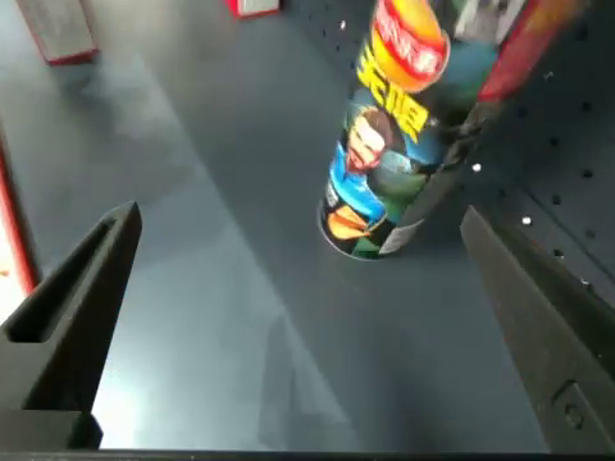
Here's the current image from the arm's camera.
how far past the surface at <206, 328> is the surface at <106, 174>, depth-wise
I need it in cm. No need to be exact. 5
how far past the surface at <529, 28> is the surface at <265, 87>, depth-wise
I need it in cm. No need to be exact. 24
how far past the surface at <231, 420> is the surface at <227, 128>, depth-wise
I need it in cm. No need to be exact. 12
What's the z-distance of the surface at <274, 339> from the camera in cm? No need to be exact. 28
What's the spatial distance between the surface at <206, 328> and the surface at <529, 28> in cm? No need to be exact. 23
